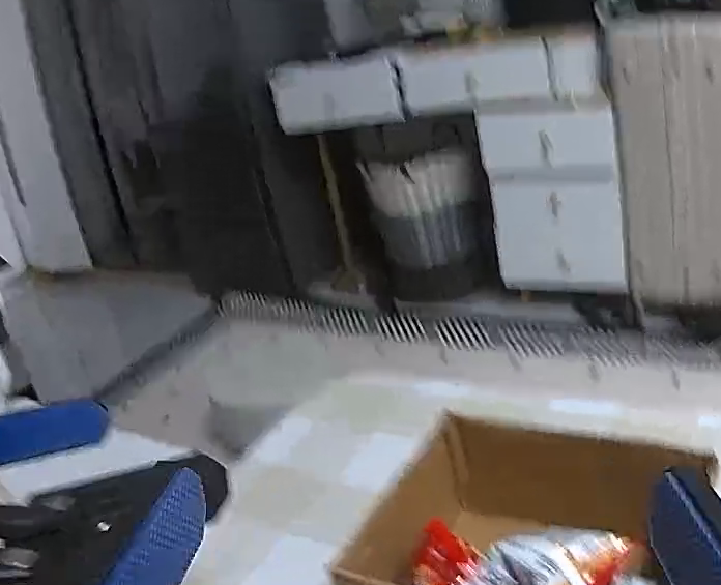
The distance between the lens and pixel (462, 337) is 1.67 metres.
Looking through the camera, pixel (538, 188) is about 1.53 metres away.
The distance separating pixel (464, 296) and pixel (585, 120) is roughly 0.68 metres.
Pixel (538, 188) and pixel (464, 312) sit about 0.44 metres from each other.
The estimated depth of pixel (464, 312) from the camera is 1.80 metres.
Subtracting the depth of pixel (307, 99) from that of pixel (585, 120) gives -0.35 metres.
